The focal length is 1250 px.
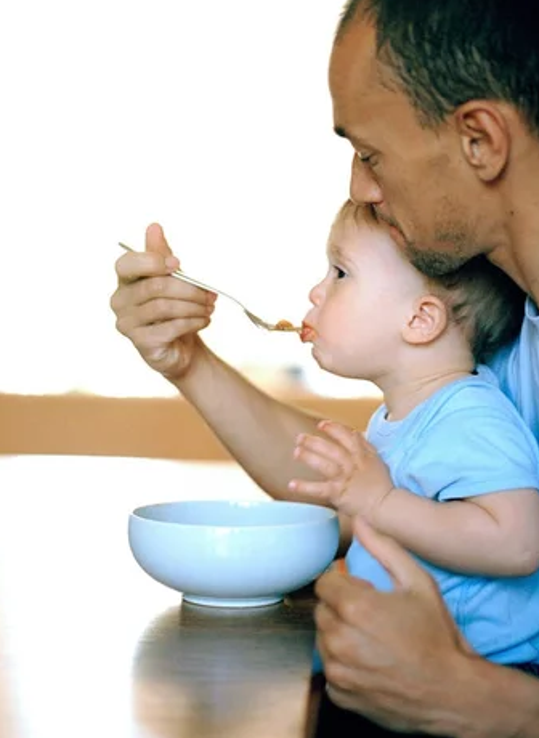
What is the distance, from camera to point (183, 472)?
1.93 metres

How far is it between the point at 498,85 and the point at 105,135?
3112mm

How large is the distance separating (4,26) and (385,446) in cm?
322

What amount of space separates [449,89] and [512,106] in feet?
0.19

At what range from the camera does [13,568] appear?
1.24m

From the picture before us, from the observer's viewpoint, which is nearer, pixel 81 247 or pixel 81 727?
pixel 81 727

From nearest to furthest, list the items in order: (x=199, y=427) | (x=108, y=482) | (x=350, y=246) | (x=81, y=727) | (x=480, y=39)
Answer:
(x=81, y=727) → (x=480, y=39) → (x=350, y=246) → (x=108, y=482) → (x=199, y=427)

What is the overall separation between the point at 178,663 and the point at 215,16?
11.1 ft

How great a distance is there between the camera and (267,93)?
4028mm

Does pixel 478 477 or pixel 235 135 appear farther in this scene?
pixel 235 135

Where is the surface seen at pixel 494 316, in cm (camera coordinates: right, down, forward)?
(24, -6, 132)

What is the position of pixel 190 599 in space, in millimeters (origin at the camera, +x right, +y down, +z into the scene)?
(-72, 209, 1142)

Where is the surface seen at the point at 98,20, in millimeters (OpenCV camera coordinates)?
(-562, -1148, 4073)

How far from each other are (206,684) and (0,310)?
11.2ft

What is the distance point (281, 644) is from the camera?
40.4 inches

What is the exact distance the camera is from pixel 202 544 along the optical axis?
106 centimetres

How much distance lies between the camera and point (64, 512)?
155 cm

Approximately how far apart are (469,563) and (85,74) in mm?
3294

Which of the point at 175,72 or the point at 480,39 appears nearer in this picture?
the point at 480,39

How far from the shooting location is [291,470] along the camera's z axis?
60.8 inches

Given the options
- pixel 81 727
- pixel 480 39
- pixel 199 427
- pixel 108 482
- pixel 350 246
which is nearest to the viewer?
pixel 81 727

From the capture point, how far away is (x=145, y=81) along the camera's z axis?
4069 mm

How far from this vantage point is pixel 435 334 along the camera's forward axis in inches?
51.3
